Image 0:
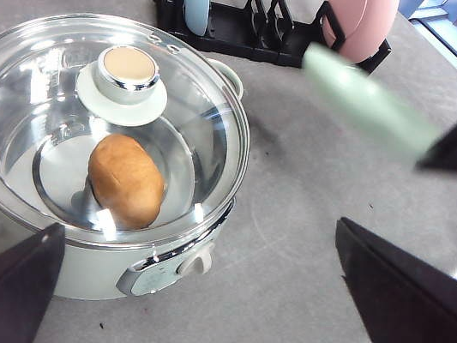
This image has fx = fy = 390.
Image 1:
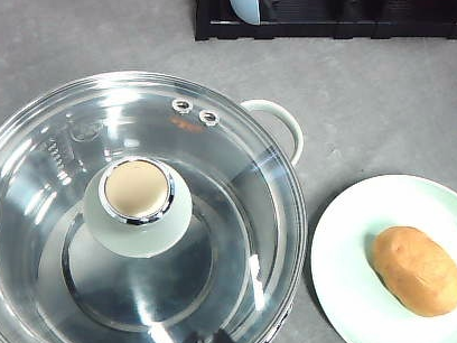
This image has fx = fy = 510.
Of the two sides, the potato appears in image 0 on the left.
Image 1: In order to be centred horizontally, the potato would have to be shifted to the left.
